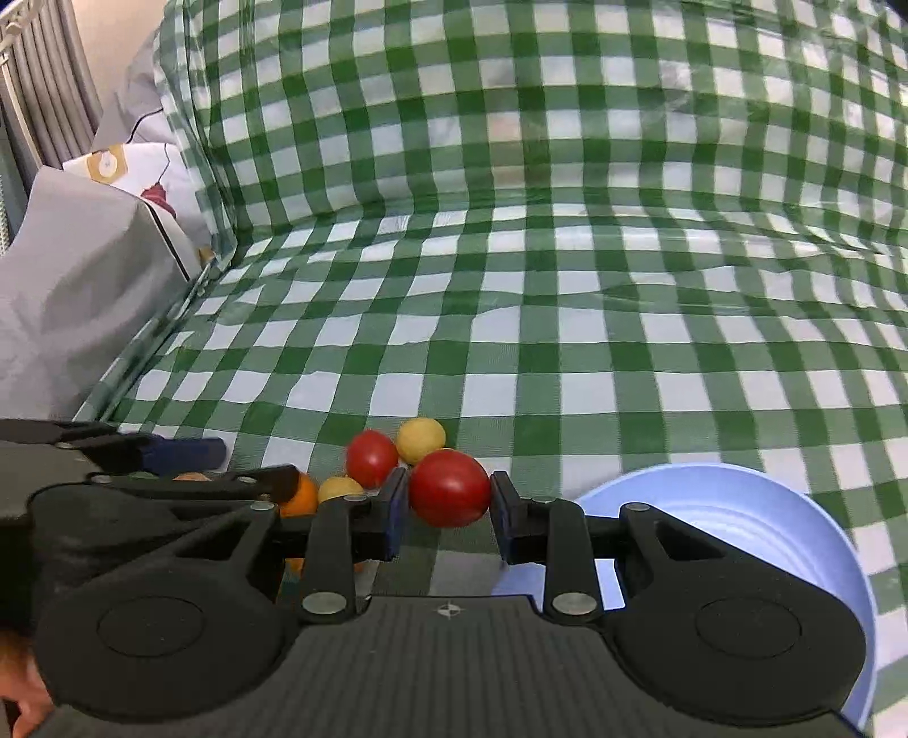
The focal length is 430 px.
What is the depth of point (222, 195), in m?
0.433
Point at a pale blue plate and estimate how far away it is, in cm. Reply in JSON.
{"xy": [739, 506], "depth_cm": 17.3}
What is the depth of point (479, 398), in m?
0.269
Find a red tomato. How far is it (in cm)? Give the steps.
Location: (449, 485)
Endpoints: (450, 449), (450, 527)
Size in pixels = 527 - 449 = 78 px
Real size ≈ 2.7 cm
Depth = focal length · real size / size in pixels = 430 · 2.7 / 78 = 14.9 cm
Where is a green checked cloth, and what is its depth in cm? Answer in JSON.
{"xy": [603, 239], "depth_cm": 35.6}
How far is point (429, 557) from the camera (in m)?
0.205
